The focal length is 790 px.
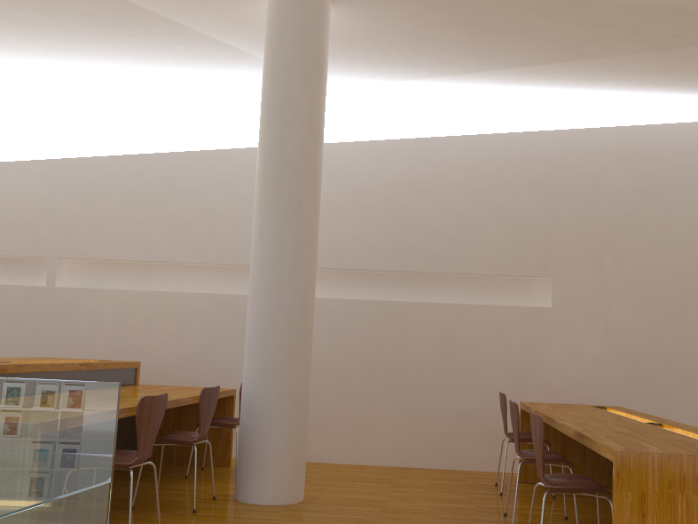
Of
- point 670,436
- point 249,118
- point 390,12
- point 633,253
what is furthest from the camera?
point 249,118

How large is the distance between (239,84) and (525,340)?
11.0 feet

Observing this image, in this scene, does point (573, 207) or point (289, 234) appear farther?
point (573, 207)

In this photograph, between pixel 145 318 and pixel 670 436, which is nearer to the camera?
pixel 670 436

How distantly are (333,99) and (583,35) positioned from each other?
7.98ft

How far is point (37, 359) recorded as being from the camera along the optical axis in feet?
18.7

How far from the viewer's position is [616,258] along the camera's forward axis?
6.56 metres

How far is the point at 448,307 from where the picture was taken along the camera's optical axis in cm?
666

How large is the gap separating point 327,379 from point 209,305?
1.21 meters

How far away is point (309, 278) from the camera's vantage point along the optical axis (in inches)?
197

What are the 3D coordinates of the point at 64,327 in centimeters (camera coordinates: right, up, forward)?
(-247, -57, 699)

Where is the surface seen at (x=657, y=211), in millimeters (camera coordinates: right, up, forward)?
(2629, 427, 6575)

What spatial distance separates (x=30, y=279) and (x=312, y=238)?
3500 millimetres

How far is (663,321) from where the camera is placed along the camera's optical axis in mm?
6465

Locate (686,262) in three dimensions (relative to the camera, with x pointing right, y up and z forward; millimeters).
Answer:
(2851, -4, 6500)

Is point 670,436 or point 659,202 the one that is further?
point 659,202

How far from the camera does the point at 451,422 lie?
655 cm

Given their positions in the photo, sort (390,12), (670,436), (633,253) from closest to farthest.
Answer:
(670,436) → (390,12) → (633,253)

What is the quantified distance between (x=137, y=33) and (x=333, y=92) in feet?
5.79

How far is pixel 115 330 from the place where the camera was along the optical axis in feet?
22.7

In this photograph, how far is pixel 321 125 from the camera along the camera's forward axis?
16.9 feet

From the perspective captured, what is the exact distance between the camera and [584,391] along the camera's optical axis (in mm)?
6465

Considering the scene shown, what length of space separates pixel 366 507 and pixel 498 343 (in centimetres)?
229
